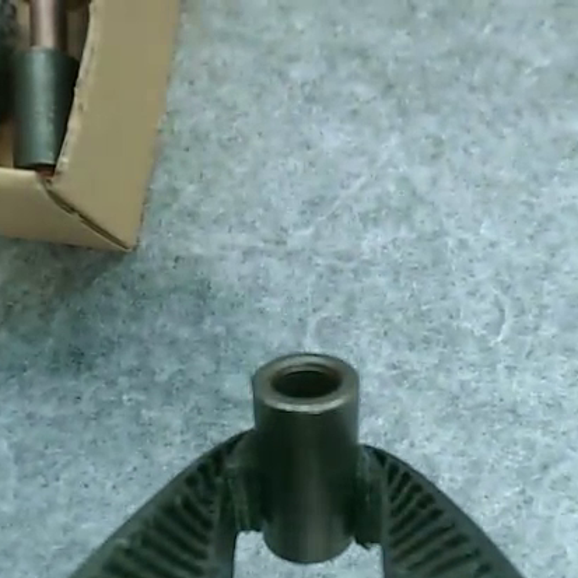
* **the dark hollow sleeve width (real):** 1.8 centimetres.
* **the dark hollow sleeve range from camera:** 10.6 centimetres.
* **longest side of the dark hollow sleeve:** 3.9 centimetres.
